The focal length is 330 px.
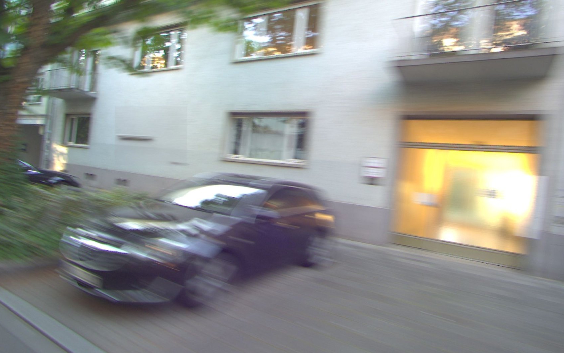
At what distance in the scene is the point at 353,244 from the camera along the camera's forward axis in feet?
25.4

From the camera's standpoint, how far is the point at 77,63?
603 centimetres

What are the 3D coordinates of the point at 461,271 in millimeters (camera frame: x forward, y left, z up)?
(6212, -3423, -1736)

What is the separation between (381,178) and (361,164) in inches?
24.2

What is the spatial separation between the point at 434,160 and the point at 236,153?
751 centimetres

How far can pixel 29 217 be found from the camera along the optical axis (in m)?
4.67

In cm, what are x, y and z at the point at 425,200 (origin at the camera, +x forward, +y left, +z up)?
(784, -343, -55)

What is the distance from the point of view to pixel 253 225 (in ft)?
13.8

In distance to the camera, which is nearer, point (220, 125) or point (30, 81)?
point (30, 81)

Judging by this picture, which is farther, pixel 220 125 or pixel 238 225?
pixel 220 125

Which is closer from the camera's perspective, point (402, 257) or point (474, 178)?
point (402, 257)

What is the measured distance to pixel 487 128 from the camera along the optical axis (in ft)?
31.8

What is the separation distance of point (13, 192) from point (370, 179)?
707 centimetres

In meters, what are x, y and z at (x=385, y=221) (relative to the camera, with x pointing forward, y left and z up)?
(7.90, -2.49, -1.05)

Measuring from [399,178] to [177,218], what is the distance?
6083 mm

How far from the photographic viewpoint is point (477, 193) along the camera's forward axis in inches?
289

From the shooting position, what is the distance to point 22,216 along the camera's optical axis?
4566 mm

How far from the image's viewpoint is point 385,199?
26.2 ft

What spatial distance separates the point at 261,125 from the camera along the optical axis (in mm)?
10845

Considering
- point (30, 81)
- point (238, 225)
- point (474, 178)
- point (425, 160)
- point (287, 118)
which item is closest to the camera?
point (238, 225)

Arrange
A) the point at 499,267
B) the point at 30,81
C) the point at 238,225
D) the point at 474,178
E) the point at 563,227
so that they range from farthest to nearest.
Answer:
the point at 474,178, the point at 499,267, the point at 563,227, the point at 30,81, the point at 238,225

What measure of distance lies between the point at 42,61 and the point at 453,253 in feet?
28.2

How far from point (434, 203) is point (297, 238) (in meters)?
4.25
